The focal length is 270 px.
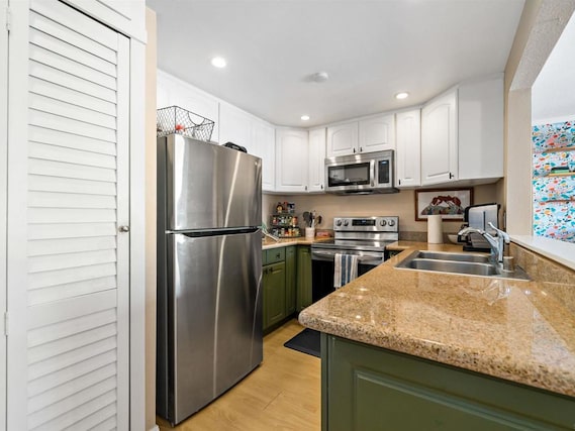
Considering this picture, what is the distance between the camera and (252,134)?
288 centimetres

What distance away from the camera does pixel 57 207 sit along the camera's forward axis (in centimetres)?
101

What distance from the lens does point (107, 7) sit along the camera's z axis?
114cm

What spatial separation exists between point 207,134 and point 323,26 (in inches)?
43.5

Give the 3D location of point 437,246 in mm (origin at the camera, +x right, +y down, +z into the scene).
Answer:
(1346, 281, 2366)

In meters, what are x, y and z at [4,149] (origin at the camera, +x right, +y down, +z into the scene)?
(-0.88, -0.20, 0.90)

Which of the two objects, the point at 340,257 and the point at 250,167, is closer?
the point at 250,167

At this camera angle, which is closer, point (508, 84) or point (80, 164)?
point (80, 164)

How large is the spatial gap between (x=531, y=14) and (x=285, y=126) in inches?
92.4

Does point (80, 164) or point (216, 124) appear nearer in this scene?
point (80, 164)

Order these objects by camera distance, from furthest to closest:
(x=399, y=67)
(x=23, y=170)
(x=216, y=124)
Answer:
1. (x=216, y=124)
2. (x=399, y=67)
3. (x=23, y=170)

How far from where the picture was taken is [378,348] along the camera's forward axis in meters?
0.63

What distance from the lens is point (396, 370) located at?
0.61 metres

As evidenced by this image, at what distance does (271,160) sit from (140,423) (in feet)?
8.11

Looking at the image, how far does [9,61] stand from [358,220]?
2.86 m

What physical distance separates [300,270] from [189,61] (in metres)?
2.08

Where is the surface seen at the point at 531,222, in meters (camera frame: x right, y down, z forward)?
(1.59, 0.05, 1.69)

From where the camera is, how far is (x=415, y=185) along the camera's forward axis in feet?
8.56

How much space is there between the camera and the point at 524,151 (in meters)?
1.75

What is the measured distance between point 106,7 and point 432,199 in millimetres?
2902

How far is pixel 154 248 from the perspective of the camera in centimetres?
137

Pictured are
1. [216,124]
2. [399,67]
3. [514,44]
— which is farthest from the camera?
[216,124]

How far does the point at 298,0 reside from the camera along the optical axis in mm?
1364
